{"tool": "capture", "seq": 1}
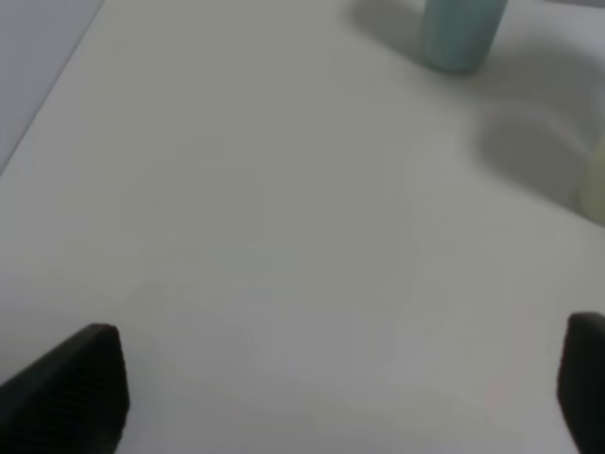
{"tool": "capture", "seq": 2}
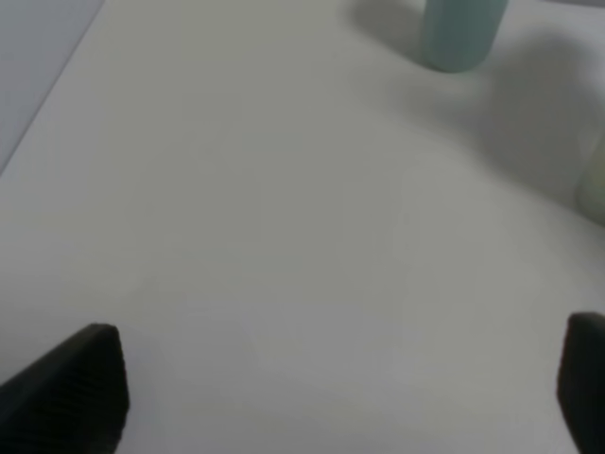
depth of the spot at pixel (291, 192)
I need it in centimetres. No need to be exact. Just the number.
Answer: 39
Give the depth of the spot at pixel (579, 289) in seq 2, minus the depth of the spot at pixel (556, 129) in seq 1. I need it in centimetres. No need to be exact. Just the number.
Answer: -9
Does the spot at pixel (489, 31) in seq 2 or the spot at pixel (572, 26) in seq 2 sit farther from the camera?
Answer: spot at pixel (572, 26) in seq 2
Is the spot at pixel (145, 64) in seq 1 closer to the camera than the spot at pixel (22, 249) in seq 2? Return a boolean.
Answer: false
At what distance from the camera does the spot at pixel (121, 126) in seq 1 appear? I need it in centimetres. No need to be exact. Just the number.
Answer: 43
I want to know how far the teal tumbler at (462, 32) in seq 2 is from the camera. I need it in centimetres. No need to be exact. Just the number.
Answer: 44
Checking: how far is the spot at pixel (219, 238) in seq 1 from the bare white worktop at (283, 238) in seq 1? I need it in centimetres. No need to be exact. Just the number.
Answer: 4
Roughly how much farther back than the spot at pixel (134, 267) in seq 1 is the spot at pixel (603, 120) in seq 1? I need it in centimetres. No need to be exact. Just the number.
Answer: 9
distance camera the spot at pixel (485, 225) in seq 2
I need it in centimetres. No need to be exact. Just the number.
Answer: 38
